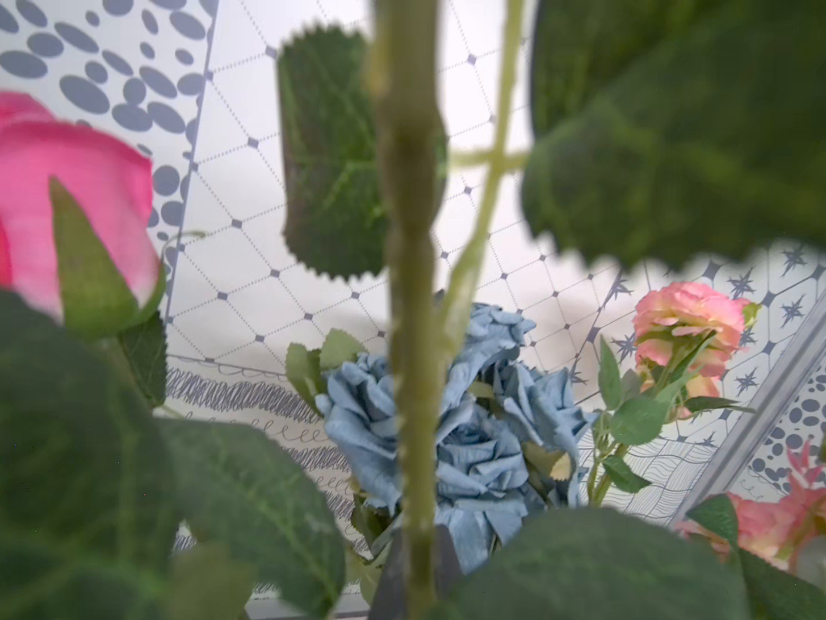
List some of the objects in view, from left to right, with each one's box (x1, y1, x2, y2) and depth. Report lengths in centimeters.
1. blue flower bouquet: [314, 303, 596, 572]; 21.2 cm
2. pink rose: [634, 282, 750, 366]; 28.6 cm
3. pink peony flower: [678, 493, 796, 568]; 20.3 cm

